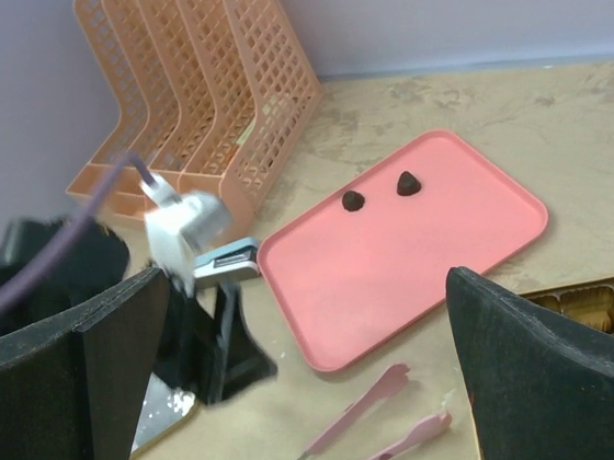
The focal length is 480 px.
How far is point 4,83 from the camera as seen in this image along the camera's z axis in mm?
761

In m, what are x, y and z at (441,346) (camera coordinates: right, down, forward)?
(0.134, 0.117, 0.475)

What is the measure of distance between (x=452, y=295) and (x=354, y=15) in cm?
67.6

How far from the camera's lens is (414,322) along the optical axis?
501mm

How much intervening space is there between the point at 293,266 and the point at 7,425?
54.1 centimetres

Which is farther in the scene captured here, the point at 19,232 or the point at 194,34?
the point at 194,34

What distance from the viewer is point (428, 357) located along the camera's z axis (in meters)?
0.475

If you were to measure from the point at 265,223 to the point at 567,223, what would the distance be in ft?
1.243

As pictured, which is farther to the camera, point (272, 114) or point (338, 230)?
point (272, 114)

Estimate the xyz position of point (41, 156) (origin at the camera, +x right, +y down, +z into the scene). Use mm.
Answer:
(-461, -128, 823)

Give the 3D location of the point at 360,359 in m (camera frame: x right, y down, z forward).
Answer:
(0.056, 0.137, 0.503)

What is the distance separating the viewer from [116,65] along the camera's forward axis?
81.7 centimetres

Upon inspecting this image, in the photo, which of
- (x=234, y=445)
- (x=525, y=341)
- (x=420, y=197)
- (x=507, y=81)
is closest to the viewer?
(x=525, y=341)

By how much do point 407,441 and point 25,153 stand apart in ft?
2.456

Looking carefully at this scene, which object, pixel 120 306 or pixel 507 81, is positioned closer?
pixel 120 306

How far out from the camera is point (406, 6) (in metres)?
0.677

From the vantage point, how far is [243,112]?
84.3 centimetres

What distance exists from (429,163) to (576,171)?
17.0 centimetres

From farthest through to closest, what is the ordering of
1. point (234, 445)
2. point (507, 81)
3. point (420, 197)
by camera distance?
1. point (507, 81)
2. point (420, 197)
3. point (234, 445)

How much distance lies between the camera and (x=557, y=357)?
0.271 ft

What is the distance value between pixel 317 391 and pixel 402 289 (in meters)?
0.144

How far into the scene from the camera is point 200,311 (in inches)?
14.67

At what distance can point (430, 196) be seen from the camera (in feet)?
1.918
